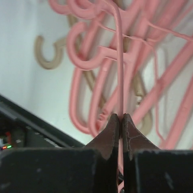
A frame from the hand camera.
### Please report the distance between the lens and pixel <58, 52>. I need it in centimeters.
Around 37.1 centimeters.

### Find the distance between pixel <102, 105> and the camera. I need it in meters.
Around 0.322 meters.

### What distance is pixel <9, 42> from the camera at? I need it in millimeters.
Around 459 millimeters.

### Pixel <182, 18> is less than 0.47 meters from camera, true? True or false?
True.

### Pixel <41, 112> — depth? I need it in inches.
Around 17.3 inches.

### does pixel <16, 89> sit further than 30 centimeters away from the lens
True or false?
True.

